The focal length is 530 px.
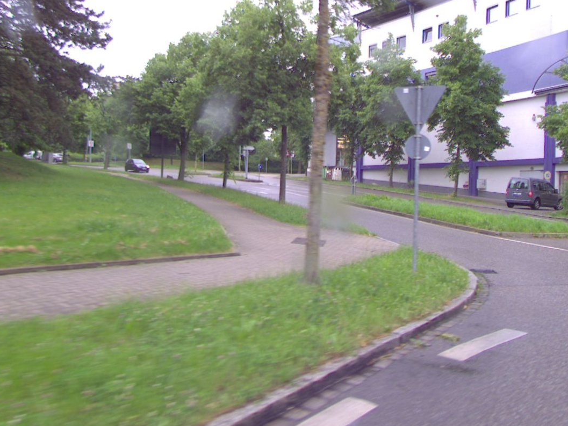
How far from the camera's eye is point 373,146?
46095mm

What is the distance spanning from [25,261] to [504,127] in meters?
36.2

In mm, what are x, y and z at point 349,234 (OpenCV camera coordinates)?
(1814, 577, 15125)

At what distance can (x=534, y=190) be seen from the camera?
1232 inches

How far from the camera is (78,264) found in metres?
7.42

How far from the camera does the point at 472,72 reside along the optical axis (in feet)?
122

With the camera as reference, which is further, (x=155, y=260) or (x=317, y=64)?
(x=155, y=260)

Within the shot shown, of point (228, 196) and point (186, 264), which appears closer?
point (186, 264)

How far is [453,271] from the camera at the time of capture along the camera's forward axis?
28.0 ft

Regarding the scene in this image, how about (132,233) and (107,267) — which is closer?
(107,267)

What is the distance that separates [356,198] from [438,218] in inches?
282

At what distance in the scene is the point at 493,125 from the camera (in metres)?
37.3

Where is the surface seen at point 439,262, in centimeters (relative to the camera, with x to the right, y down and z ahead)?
(270, 83, 948)

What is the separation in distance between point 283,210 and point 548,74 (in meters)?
29.2

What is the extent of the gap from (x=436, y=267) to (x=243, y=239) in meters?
4.72

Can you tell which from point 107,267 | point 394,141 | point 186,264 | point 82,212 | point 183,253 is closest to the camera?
point 107,267

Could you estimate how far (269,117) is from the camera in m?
19.9

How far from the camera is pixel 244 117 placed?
72.7ft

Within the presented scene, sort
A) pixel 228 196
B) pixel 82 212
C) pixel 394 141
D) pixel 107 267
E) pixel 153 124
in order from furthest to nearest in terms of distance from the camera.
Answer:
1. pixel 394 141
2. pixel 153 124
3. pixel 228 196
4. pixel 82 212
5. pixel 107 267

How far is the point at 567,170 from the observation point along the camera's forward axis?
127ft

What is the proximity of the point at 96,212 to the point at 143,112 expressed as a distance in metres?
27.6

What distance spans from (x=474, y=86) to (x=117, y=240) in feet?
108

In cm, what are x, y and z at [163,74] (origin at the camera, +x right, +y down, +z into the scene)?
(-870, -965, 3776)
